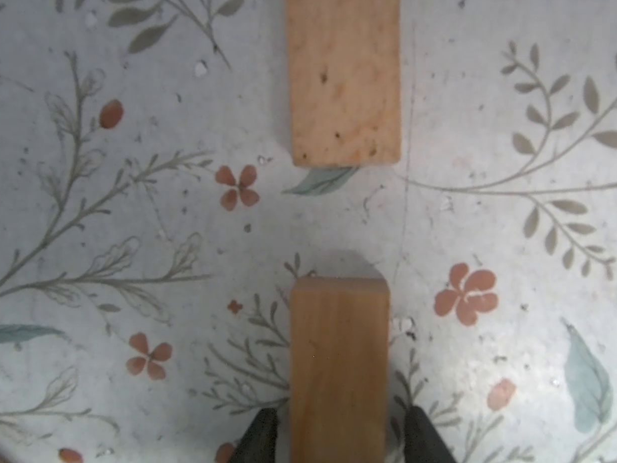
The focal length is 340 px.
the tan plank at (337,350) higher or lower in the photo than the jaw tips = higher
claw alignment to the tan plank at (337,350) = 0 centimetres left, 3 centimetres up
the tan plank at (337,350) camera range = 8 centimetres
